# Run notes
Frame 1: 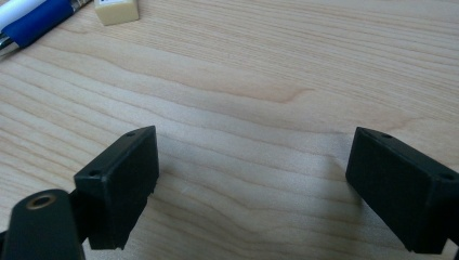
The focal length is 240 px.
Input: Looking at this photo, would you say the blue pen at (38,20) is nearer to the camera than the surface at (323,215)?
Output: no
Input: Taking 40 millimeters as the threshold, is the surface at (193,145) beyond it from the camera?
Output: yes
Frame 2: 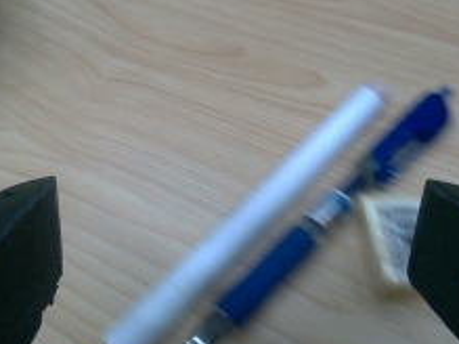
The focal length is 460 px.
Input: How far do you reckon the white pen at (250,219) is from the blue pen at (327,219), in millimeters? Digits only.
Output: 26
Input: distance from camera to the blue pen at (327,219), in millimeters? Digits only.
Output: 156
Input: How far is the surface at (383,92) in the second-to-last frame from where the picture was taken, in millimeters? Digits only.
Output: 121
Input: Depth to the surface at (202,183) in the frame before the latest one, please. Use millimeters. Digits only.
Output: 100
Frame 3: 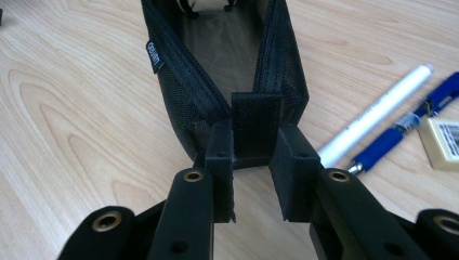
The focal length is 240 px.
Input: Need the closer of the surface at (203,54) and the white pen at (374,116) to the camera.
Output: white pen at (374,116)
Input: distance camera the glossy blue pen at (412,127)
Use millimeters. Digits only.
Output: 158
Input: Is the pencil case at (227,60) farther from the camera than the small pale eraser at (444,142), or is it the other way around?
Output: pencil case
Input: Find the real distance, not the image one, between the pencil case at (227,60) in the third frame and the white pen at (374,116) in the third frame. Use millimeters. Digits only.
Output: 125
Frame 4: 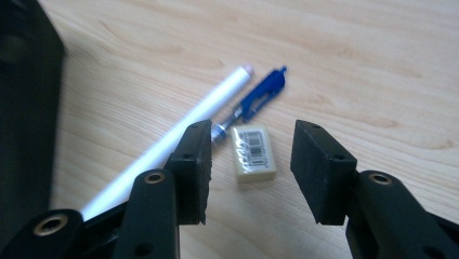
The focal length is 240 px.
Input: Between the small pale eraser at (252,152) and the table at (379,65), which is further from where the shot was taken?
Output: table
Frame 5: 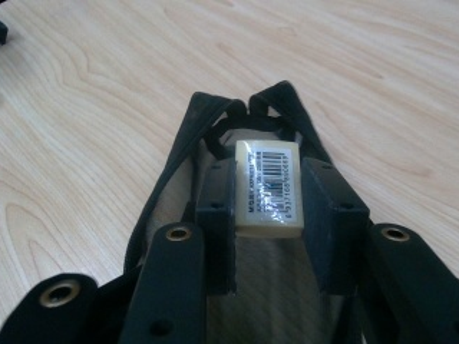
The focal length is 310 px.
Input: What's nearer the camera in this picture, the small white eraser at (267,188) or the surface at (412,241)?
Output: surface at (412,241)
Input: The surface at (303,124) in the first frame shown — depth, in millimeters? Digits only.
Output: 113
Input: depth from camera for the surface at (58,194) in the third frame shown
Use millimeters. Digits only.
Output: 153
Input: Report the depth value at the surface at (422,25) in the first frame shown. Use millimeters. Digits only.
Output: 143
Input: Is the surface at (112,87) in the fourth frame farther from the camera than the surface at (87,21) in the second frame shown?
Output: no
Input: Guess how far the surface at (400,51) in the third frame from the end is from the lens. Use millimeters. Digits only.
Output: 212
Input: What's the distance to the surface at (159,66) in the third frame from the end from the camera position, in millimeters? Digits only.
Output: 114
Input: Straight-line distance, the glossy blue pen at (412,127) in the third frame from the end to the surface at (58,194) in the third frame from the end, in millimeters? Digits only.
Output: 239
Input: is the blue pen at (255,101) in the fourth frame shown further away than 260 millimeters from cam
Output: no
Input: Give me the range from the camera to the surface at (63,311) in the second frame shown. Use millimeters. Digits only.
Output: 146
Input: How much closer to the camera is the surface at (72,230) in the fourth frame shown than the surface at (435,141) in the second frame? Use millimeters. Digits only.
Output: 135
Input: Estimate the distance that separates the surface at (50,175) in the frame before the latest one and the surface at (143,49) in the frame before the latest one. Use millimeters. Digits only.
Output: 123
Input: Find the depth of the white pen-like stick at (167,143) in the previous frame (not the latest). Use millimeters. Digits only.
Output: 142
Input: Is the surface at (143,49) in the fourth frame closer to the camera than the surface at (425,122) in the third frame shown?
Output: no
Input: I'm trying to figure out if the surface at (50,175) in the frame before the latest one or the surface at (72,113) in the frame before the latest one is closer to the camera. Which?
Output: surface at (50,175) in the frame before the latest one
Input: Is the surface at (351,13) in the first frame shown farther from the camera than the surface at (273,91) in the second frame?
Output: no
